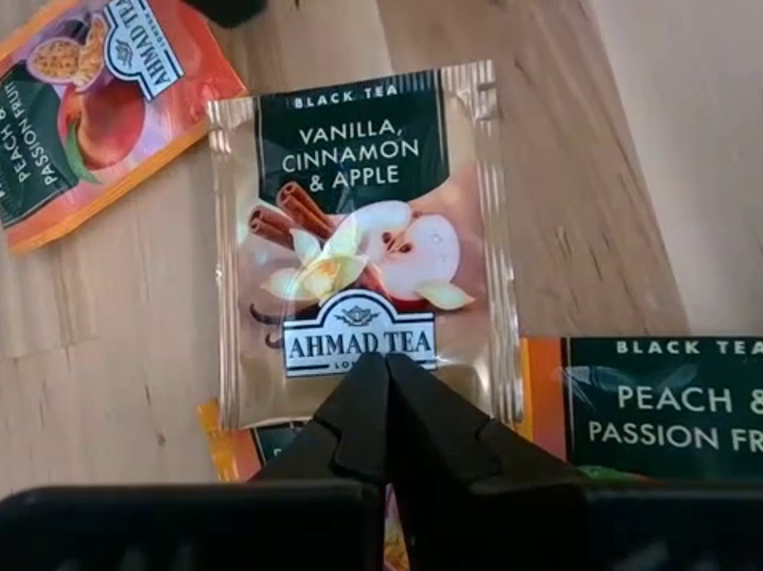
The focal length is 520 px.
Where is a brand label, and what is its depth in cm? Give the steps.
Location: (359, 325)
Endpoints: (284, 335), (434, 328)
Size in the image = √((434 − 284)² + (335 − 328)²) = 150 px
Real size ≈ 2.8 cm
Depth = focal length × real size / size in the image = 520 × 2.8 / 150 = 9.7 cm
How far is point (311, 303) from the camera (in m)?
0.10
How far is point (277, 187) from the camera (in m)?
0.10
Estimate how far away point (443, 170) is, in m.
0.10
